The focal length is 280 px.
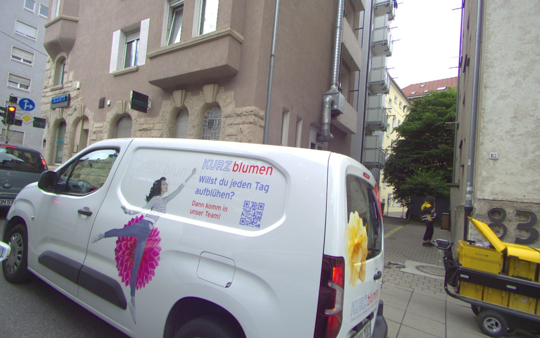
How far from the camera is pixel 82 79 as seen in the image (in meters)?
13.2

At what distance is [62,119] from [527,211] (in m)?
17.9

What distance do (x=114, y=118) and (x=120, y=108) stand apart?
0.71m

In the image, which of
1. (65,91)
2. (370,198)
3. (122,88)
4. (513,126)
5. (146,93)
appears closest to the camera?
(370,198)

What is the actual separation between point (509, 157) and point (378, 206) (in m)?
4.16

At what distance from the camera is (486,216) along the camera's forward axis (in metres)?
4.72

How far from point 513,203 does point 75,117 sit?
53.5 ft

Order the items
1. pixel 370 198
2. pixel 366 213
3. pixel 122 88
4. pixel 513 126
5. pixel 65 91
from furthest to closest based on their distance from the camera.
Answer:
pixel 65 91
pixel 122 88
pixel 513 126
pixel 370 198
pixel 366 213

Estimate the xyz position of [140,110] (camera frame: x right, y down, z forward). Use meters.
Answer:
(-4.71, -2.29, 9.97)

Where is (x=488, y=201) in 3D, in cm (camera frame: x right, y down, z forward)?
(374, 41, 477)

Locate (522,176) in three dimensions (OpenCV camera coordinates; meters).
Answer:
(4.16, 0.00, 4.59)

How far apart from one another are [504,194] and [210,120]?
7371 millimetres

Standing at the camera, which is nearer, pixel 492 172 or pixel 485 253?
pixel 485 253

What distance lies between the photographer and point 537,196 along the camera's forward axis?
176 inches

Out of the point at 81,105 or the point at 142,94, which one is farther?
the point at 81,105

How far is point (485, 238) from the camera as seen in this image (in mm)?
4533

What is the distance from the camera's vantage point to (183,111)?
379 inches

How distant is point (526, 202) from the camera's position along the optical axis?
4.54m

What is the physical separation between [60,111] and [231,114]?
11279 millimetres

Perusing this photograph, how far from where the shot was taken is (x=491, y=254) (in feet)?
12.2

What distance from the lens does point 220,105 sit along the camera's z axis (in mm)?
8336

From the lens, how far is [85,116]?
12999 millimetres

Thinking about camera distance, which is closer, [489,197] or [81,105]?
[489,197]
